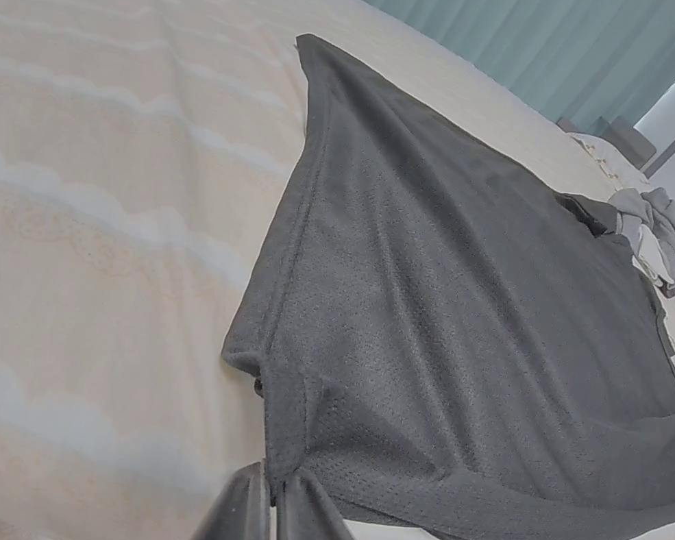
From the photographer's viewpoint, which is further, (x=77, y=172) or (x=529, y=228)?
(x=529, y=228)

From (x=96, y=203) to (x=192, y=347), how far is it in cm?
6.8

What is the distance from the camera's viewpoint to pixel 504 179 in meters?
0.337

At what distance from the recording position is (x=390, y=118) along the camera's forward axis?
27.5 centimetres

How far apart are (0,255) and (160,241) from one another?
57 mm

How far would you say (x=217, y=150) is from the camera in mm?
168

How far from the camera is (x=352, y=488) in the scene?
0.104m

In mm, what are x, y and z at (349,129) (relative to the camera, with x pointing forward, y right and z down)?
(245, 10, -99)

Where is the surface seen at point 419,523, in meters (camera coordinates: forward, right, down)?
(0.107, 0.031, 0.087)

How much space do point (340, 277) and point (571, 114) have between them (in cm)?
207.9

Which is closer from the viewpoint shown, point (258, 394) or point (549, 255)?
point (258, 394)

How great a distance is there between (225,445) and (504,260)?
209 mm

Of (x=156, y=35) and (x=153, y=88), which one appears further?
(x=156, y=35)

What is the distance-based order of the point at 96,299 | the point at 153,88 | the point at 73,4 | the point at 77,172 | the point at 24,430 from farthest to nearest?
1. the point at 73,4
2. the point at 153,88
3. the point at 77,172
4. the point at 96,299
5. the point at 24,430

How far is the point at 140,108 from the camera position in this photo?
0.517 feet

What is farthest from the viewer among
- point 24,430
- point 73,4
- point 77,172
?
point 73,4

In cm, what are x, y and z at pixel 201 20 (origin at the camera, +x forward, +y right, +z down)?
(27.9, -11.8, -23.8)

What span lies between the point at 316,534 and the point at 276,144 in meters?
0.188

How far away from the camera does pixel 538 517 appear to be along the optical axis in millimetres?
131

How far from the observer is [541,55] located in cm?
143.8

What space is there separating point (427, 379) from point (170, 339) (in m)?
0.101

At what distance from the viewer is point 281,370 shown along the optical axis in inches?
4.43

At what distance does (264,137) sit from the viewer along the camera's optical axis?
19.6cm
